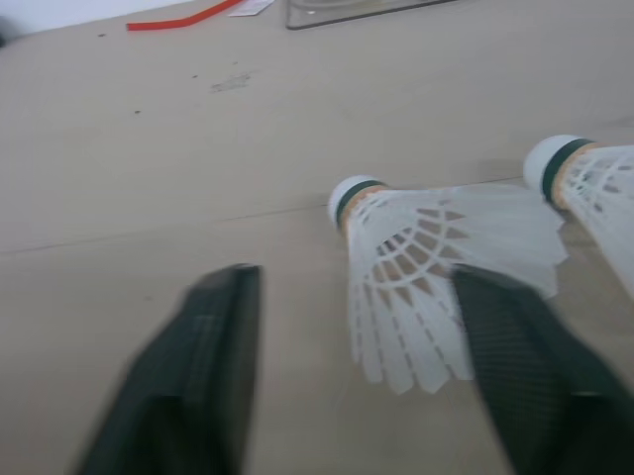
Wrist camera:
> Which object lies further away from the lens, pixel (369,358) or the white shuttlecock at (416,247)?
the white shuttlecock at (416,247)
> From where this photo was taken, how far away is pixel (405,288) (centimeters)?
about 13.0 centimeters
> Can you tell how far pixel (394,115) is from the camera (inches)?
about 8.0 inches
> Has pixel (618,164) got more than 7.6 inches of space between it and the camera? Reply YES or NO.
NO
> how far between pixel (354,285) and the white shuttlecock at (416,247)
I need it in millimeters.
about 27 millimeters
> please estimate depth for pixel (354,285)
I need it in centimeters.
about 13.6 centimeters
